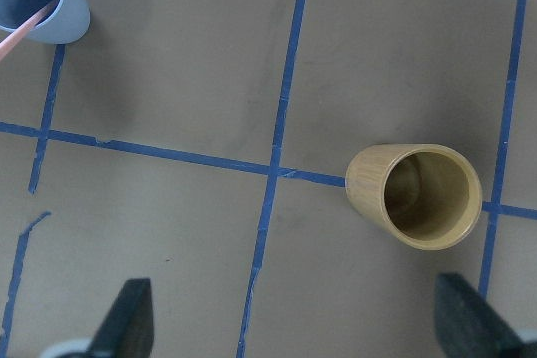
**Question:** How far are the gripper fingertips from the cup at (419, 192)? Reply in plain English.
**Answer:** Measured at the fingertips, my distance to the cup at (419, 192) is 34.7 centimetres.

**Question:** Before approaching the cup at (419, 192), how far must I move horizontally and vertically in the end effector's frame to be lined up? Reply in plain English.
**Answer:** The in-plane displacement from the gripper axis to the cup at (419, 192) amounts to 15.2 centimetres to the right and 5.2 centimetres down.

